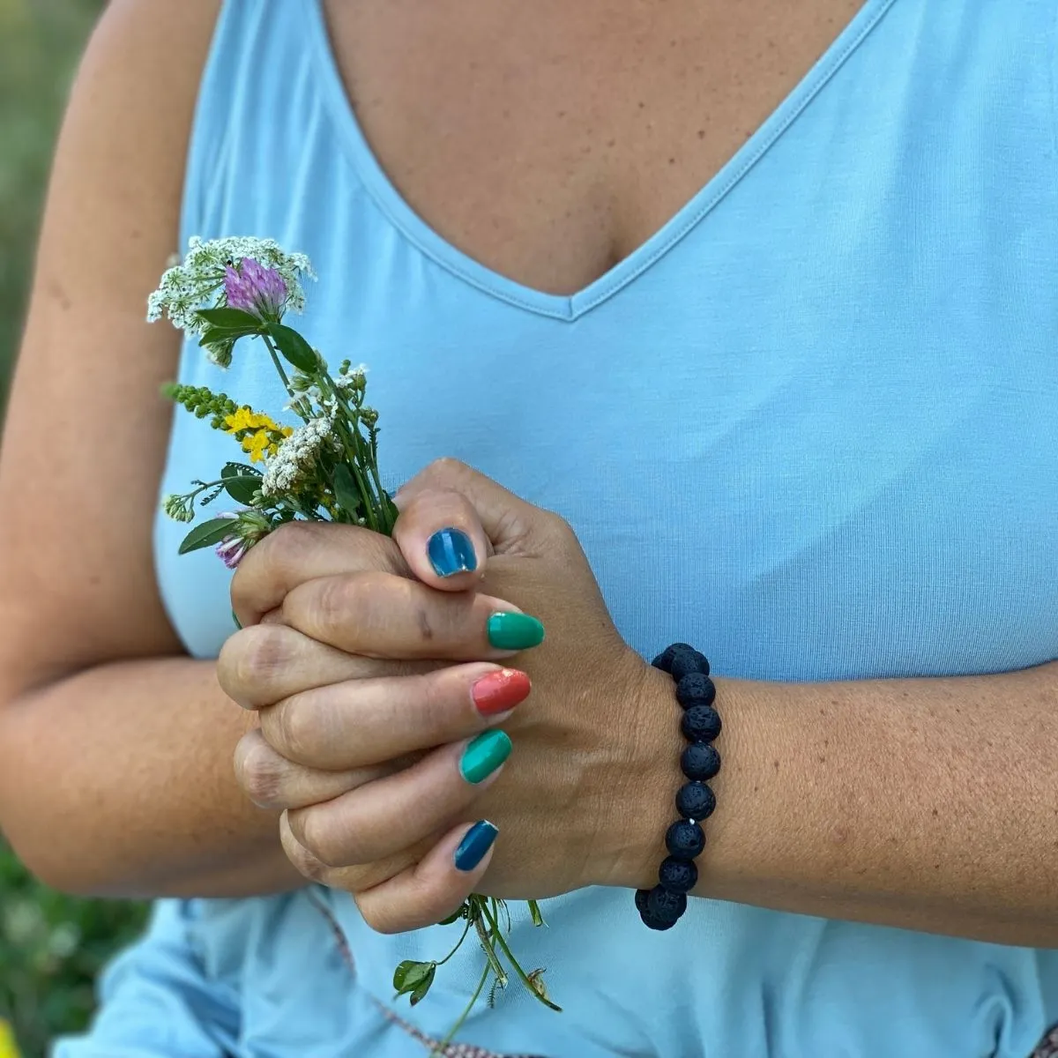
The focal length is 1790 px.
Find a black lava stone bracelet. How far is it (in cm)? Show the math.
Location: (691, 792)
Opposite edges: (670, 927), (699, 651)
Size in the image = sqrt((699 - 670)^2 + (927 - 651)^2) = 278 px
Physical size ≈ 7.2 cm
Depth = focal length * physical size / size in the image = 1790 * 7.2 / 278 = 46.4 cm
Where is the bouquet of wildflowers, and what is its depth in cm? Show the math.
Location: (300, 473)
Opposite edges: (211, 244), (490, 1000)
Size in the image = sqrt((490 - 211)^2 + (1000 - 244)^2) = 806 px
Physical size ≈ 19.7 cm
Depth = focal length * physical size / size in the image = 1790 * 19.7 / 806 = 43.8 cm
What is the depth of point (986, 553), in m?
0.502
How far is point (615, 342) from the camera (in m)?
0.533
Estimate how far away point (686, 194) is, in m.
0.545
